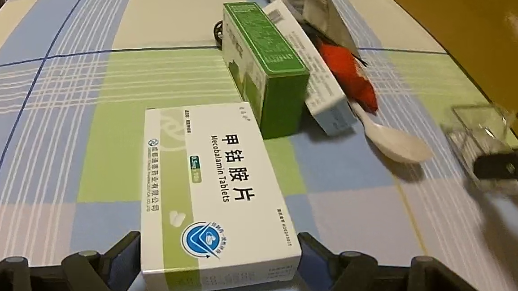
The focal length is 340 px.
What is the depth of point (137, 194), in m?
0.206
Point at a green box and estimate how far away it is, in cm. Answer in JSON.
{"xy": [266, 69], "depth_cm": 20.1}
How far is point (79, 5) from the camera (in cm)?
37.4
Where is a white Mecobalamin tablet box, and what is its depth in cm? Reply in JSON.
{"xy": [216, 225], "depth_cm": 14.7}
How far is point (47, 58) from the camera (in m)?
0.301
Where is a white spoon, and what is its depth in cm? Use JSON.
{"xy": [403, 148], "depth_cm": 21.6}
